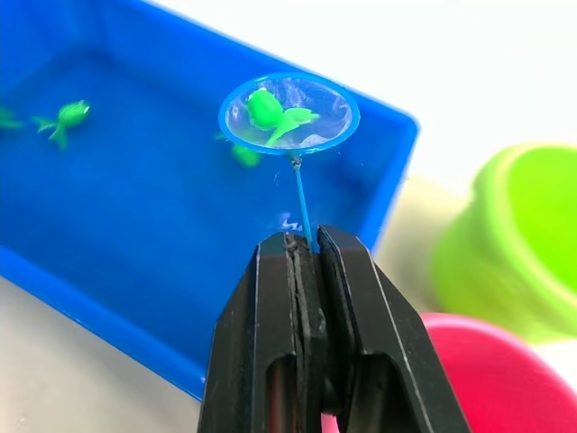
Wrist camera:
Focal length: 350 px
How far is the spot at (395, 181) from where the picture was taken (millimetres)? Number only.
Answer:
203
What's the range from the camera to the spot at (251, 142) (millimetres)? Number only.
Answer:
175
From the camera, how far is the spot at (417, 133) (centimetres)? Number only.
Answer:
22.1
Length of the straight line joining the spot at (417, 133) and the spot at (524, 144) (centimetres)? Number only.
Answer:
5.8
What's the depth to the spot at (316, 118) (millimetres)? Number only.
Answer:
187
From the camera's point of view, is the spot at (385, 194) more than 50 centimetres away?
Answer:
no
